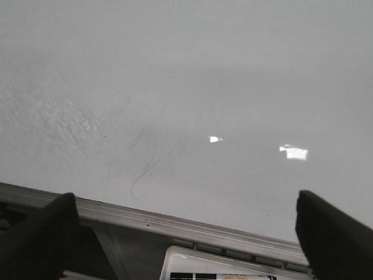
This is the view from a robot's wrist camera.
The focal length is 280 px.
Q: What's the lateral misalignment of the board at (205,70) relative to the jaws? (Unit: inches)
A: Right: 0.7 inches.
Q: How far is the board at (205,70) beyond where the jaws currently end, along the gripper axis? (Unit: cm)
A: 17.2 centimeters.
